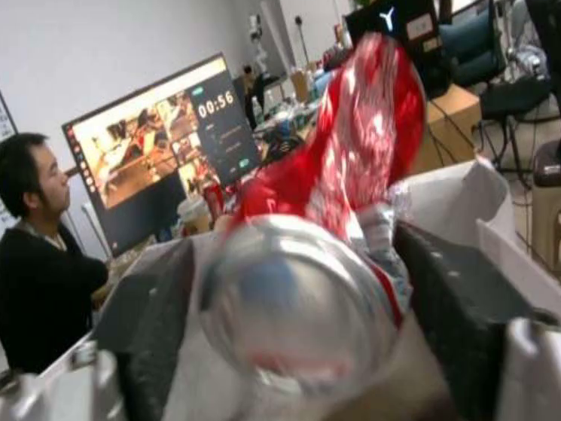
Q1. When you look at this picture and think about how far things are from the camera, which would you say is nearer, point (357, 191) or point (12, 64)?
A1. point (357, 191)

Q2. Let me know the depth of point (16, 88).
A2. 2.39 m

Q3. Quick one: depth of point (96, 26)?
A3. 3.12 m

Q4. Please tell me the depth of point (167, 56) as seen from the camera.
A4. 3.98 m

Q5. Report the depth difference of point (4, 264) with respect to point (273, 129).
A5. -0.81 m

